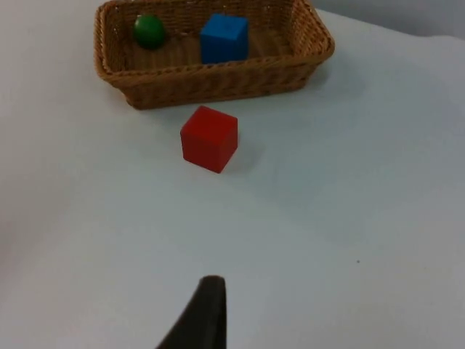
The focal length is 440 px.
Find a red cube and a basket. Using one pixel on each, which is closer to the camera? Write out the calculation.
Red cube: at (209, 138), depth ≈ 47.8 cm
Basket: at (211, 83), depth ≈ 54.8 cm
Comparison: 47.8 < 54.8
Closer to the camera: red cube
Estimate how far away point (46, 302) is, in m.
0.408
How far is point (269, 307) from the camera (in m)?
0.404
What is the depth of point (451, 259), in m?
0.438
